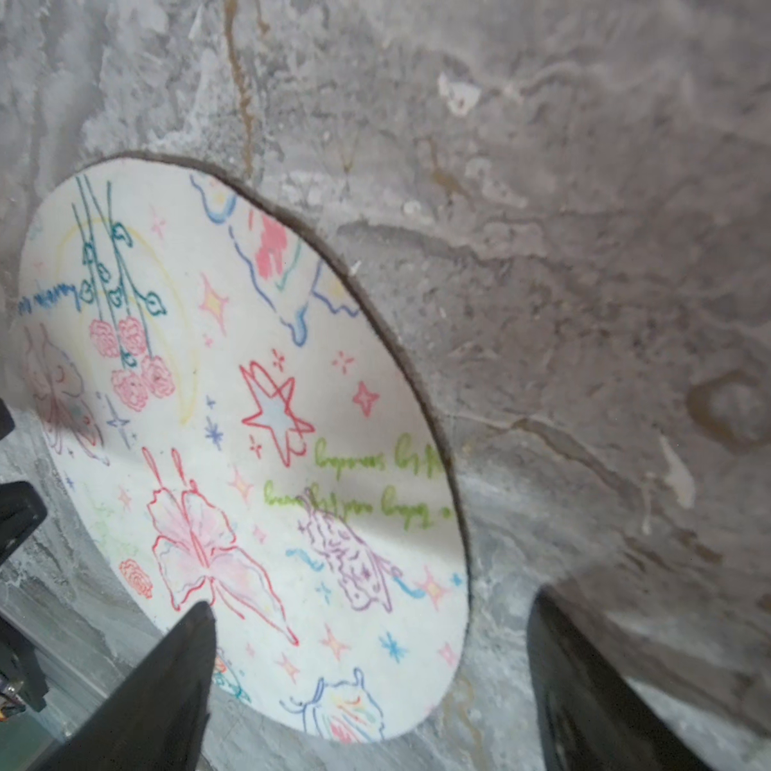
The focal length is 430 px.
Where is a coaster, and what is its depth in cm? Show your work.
Pixel: (243, 448)
Edges: (78, 175), (412, 727)
Apparent size = sqrt((412 - 78)^2 + (727 - 175)^2) = 645 px
Real size ≈ 17.6 cm
Depth = focal length * real size / apparent size = 430 * 17.6 / 645 = 11.7 cm
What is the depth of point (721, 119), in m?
0.056
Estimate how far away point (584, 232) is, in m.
0.067
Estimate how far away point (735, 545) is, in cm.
7.2
